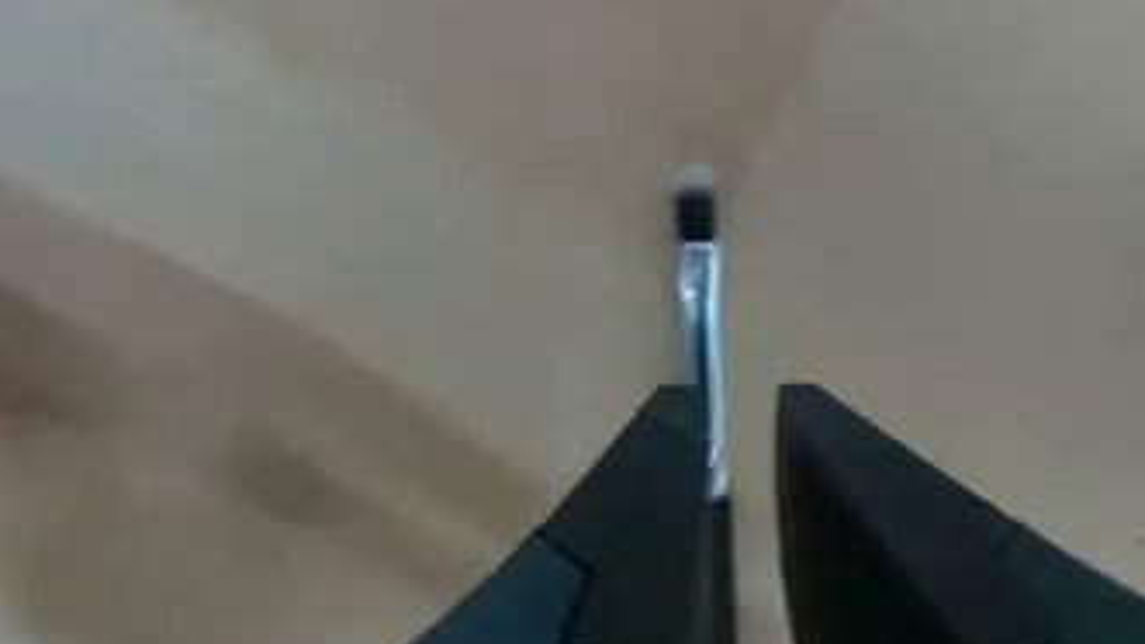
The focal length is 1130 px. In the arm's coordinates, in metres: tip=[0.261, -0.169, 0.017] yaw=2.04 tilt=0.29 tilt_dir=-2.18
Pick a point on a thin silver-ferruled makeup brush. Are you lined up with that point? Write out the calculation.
Thin silver-ferruled makeup brush: at (693, 296)
Where the gripper would land: (770, 378)
Offset right in the picture ≈ -0.008 m
Offset up in the picture ≈ 0.010 m
Picture right, in the arm's axes = (cos(yaw), sin(yaw)) = (cos(2.04), sin(2.04)) = (-0.452, 0.892)
Picture up, in the arm's axes = (-sin(yaw), cos(yaw)) = (-0.892, -0.452)
Move = offset right · picture right + offset up · picture up = -0.008 · (-0.452, 0.892) + 0.010 · (-0.892, -0.452) = (-0.005, -0.012) m
Goal = tip + move = (0.261, -0.169) + (-0.005, -0.012) = (0.256, -0.181) m
Distance to move = √((-0.005)² + (-0.012)²) = 0.013 m
Lined up (within 0.02 m)? 0.013 < 0.02, so yes
